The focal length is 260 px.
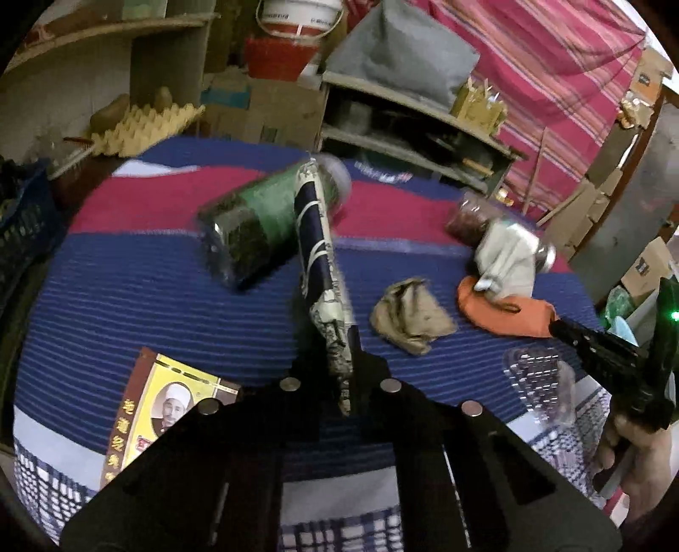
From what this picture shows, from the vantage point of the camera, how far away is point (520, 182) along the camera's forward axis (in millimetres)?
1245

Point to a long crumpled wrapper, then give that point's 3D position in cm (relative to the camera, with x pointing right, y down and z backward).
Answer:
(325,272), at (-0.5, 0.1, -9.6)

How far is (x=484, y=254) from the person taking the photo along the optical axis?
0.780 ft

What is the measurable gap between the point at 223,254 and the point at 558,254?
0.527 m

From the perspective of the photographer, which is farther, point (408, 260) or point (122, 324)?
point (408, 260)

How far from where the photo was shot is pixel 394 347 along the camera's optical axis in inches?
6.93

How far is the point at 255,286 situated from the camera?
17.9cm

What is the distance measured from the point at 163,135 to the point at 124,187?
0.345m

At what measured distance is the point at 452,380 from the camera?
0.551ft

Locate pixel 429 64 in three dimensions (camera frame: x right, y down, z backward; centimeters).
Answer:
(30.0, -68.8, -63.5)

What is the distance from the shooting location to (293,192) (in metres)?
0.176

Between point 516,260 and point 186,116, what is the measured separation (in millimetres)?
733

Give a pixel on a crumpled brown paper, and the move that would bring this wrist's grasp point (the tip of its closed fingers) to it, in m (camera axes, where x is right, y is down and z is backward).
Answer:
(409, 315), offset (0.045, -0.007, -0.029)

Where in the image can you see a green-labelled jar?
(263, 221)

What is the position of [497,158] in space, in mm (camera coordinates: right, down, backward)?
(620, -442, -826)

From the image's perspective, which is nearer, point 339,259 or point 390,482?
point 390,482

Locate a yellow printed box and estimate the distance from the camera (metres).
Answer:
(169, 407), 0.094 metres

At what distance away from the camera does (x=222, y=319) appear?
0.512 feet

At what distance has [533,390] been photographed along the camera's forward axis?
0.169 m

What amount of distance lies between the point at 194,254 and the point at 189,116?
1.839 feet

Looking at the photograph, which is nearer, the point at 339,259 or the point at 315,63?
the point at 339,259
